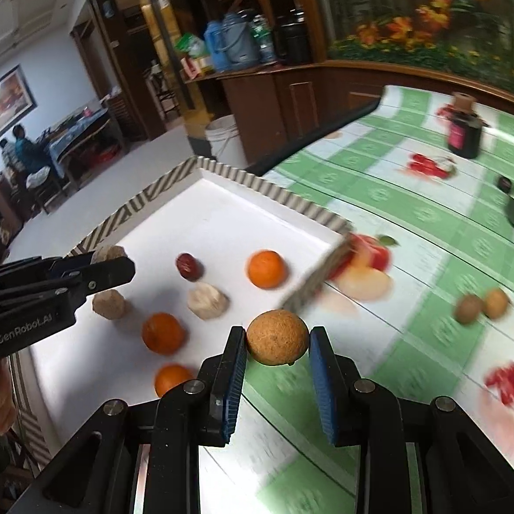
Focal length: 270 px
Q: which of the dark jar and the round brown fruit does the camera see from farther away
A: the dark jar
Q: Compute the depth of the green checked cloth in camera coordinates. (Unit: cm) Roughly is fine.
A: roughly 26 cm
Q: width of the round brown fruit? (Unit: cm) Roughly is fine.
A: roughly 3 cm
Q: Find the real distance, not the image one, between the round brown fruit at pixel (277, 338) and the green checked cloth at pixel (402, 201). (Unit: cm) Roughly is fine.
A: roughly 22 cm
